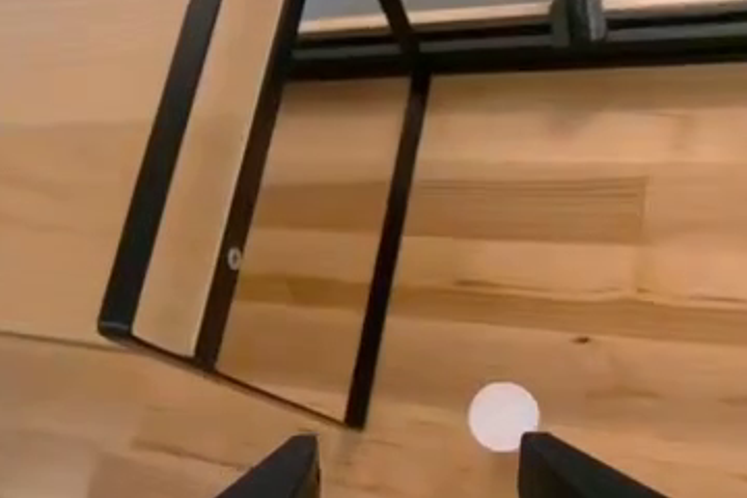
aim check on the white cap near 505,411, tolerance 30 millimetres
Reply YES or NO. NO.
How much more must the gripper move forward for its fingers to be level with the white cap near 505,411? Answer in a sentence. Along the gripper's pointing direction, the white cap near 505,411 lies ahead of the fingertips by 0.135 metres.
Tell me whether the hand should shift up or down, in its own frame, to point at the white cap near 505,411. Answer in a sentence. For pointing at the white cap near 505,411, the required vertical shift in gripper coordinates is down.
